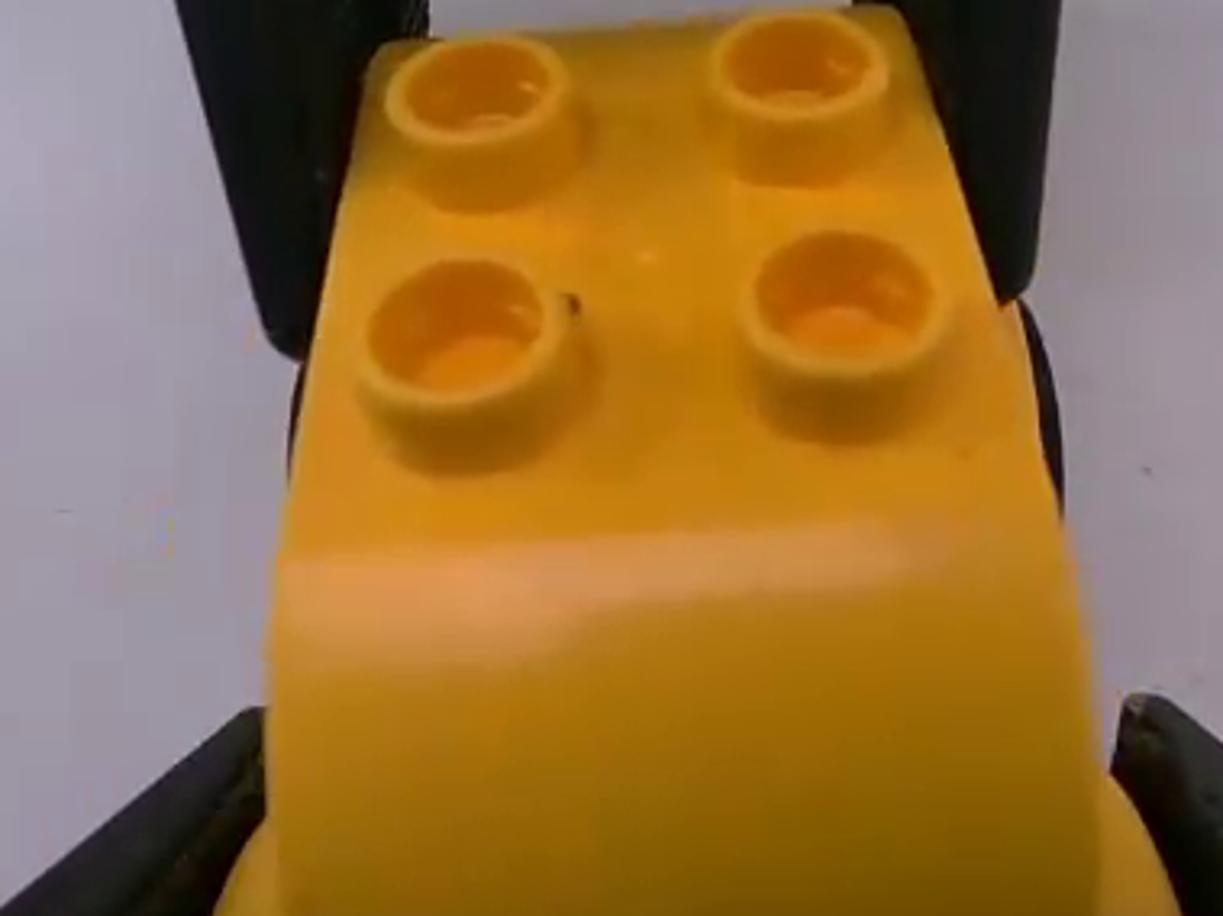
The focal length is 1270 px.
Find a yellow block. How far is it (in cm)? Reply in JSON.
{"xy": [679, 720], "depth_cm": 5.1}
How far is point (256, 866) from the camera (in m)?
0.069
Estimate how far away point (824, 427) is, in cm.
5.6
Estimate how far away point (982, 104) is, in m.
0.072
